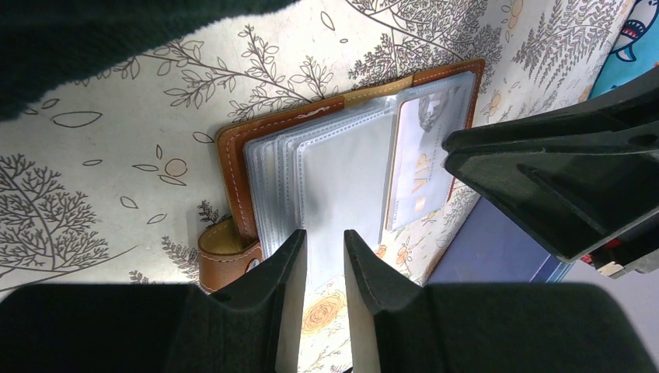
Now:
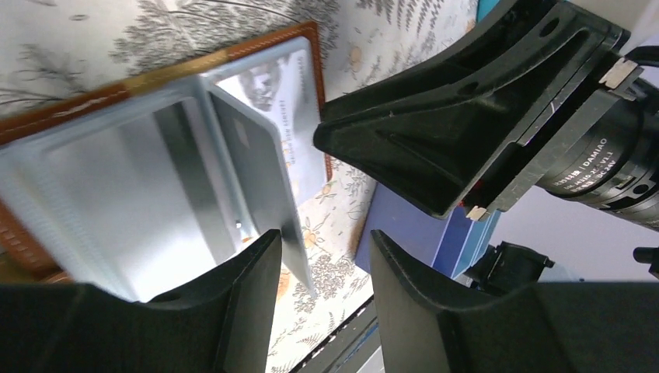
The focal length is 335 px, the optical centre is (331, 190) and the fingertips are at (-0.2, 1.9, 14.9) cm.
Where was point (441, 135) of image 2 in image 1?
[588, 181]
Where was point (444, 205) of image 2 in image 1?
[573, 250]
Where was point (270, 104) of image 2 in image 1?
[432, 126]
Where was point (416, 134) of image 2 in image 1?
[560, 174]
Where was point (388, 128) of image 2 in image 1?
[531, 164]
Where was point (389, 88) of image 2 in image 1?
[536, 126]
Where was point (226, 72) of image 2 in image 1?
[411, 95]
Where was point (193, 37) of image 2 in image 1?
[400, 67]
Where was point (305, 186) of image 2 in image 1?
[429, 203]
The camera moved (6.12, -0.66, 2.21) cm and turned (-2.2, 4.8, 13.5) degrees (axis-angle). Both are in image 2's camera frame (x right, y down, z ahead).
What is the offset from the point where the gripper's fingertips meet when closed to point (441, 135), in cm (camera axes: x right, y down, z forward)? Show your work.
Same point in image 1: (588, 181)
Lens distortion: small
With the camera's turn undone = (588, 181) rotated by (2.2, -4.8, -13.5) degrees = (537, 116)
Parallax in x = 537 - 441 = 96 px
Pixels from centre = 537 - 331 = 206 px
Depth = (focal length * move right - pixels from centre * move ahead) / parallax = (335 * 6.12 - 206 * 2.21) / 96 = (2050.2 - 455.26) / 96 = 1594.94 / 96 = 16.6 cm
Right of the camera = (x - centre x) * depth / focal length = (441 - 331) * 16.6 / 335 = 5.5 cm
Down from the camera = (y - centre y) * depth / focal length = (135 - 190) * 16.6 / 335 = -2.7 cm
From the fingertips = (right, down, depth) - fingertips = (5.5, -2.7, 16.6) - (-0.2, 1.9, 14.9) = (5.7, -4.6, 1.7) cm
Between the fingers? no
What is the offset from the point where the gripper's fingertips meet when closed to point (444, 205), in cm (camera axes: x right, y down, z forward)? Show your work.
Same point in image 1: (573, 250)
Lens distortion: small
With the camera's turn undone = (573, 250) rotated by (2.2, -4.8, -13.5) degrees = (538, 183)
Parallax in x = 538 - 444 = 94 px
Pixels from centre = 538 - 331 = 207 px
Depth = (focal length * move right - pixels from centre * move ahead) / parallax = (335 * 6.12 - 207 * 2.21) / 94 = (2050.2 - 457.47) / 94 = 1592.73 / 94 = 16.9 cm
Right of the camera = (x - centre x) * depth / focal length = (444 - 331) * 16.9 / 335 = 5.7 cm
Down from the camera = (y - centre y) * depth / focal length = (205 - 190) * 16.9 / 335 = 0.8 cm
From the fingertips = (right, down, depth) - fingertips = (5.7, 0.8, 16.9) - (-0.2, 1.9, 14.9) = (5.9, -1.1, 2.0) cm
Between the fingers? no
